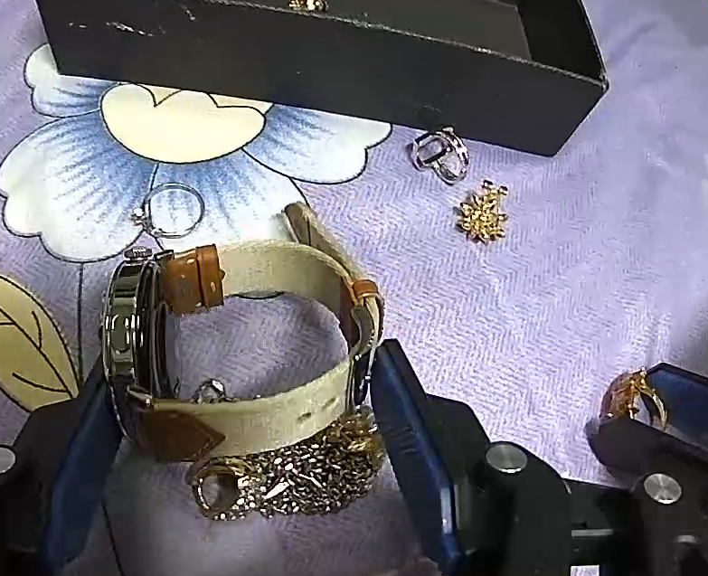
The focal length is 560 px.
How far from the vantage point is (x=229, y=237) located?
16.3 centimetres

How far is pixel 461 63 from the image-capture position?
16.5 cm

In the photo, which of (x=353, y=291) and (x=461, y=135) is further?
(x=461, y=135)

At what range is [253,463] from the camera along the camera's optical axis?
134 millimetres

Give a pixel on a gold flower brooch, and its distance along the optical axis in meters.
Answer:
(484, 215), 0.183 meters

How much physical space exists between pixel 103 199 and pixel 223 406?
0.091 metres

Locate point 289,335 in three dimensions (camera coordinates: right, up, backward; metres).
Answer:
(-0.018, -0.013, -0.155)

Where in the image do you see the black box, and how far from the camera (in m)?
(325, 54), 0.165 m

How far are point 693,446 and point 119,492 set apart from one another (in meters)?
0.152

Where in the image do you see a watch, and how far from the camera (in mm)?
(244, 325), 153 mm

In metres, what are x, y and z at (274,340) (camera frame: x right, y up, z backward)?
(-0.022, -0.015, -0.154)

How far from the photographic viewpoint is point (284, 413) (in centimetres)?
10.7

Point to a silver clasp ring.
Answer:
[438,153]

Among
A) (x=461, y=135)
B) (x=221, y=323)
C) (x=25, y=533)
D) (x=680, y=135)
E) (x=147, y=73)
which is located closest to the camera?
(x=25, y=533)

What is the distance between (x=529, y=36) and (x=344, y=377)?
19.4 cm

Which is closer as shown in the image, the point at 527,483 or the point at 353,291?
the point at 527,483

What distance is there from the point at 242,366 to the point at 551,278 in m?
0.106

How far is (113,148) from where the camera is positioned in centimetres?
16.6

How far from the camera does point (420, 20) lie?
0.724 ft

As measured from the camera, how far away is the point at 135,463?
128 millimetres

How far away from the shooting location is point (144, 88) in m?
0.179
